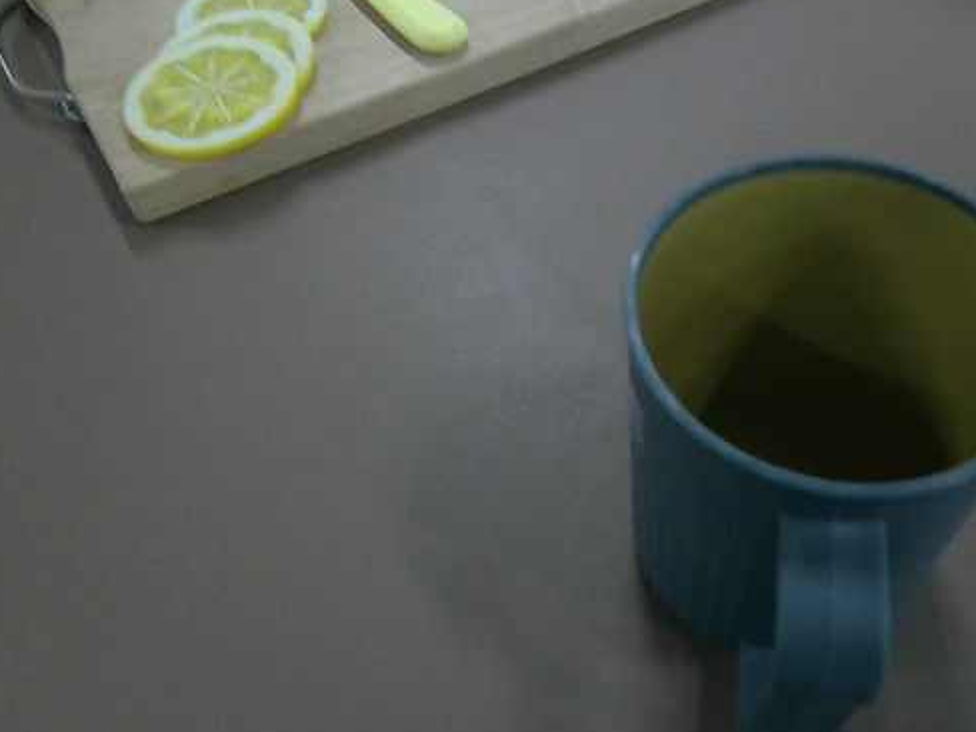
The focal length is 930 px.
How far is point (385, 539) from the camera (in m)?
0.248
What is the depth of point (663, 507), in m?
0.192
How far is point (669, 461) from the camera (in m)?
0.173
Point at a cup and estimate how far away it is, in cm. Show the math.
Position in the image: (849, 339)
Opposite edges: (673, 610), (931, 180)
Span in the image = √((931 − 673)² + (610 − 180)²) = 501 px
Actual span ≈ 11.6 cm
Distance from the camera = focal length × actual span ÷ span in the image = 930 × 11.6 ÷ 501 = 21.5 cm
